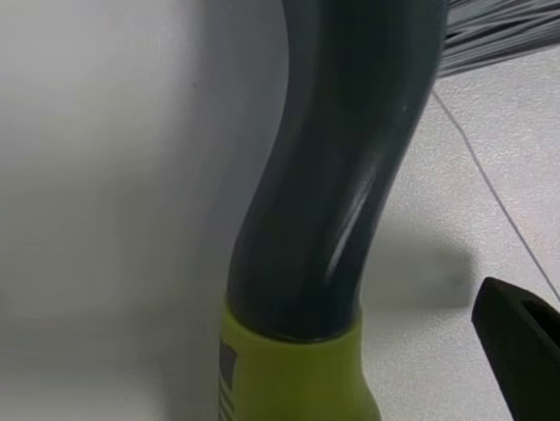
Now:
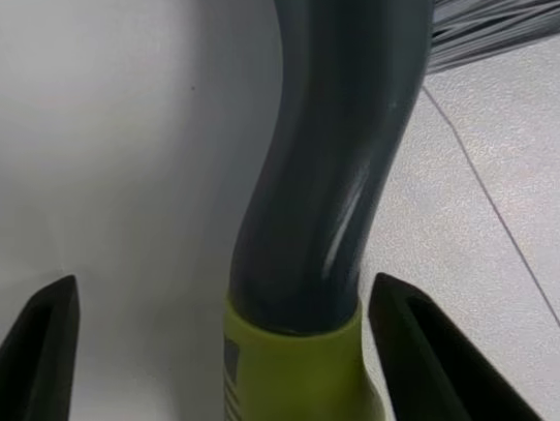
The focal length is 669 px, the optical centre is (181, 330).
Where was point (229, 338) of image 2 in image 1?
[226, 344]
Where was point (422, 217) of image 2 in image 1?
[423, 224]
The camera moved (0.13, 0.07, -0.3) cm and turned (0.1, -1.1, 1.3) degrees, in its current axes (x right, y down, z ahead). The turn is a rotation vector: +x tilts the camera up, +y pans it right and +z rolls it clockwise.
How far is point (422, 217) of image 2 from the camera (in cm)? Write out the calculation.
Match in image 1: (423, 224)
Lens distortion: small
Corrected for the turn = (423, 224) rotated by (-0.1, 1.1, -1.3) degrees = (435, 219)
Parallax in x = 435 − 422 = 13 px
Pixels from centre = 435 − 181 = 254 px
Depth = (focal length × move right − pixels from centre × move ahead) / parallax = (669 × 0.13 − 254 × (-0.3)) / 13 = (86.97 − (-76.2)) / 13 = 163.17 / 13 = 12.6 cm
